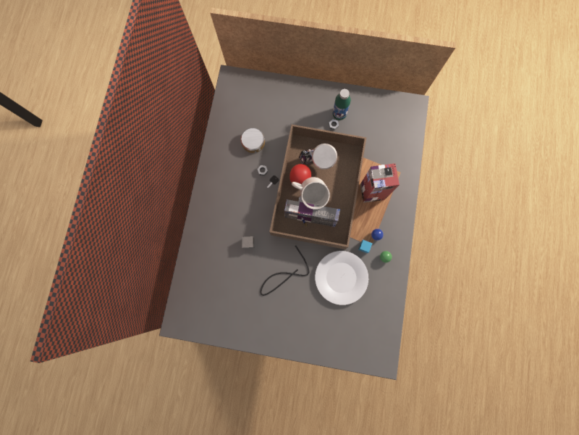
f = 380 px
I'm wondering how far point (x=511, y=122) is from the plate at (x=341, y=278).
Answer: 4.8 feet
Please estimate how far the can at (x=252, y=140) lies from the mug at (x=313, y=192).
Answer: 0.9 feet
Next, the distance between point (x=307, y=171) and point (x=449, y=69).
Answer: 4.5 feet
Camera-to-plate at (x=341, y=278) range?
Answer: 4.2 feet
depth of the mug at (x=313, y=192)
Answer: 4.2 feet
Point (x=307, y=171) and point (x=449, y=69): which one is nearer to the camera?
Answer: point (x=307, y=171)
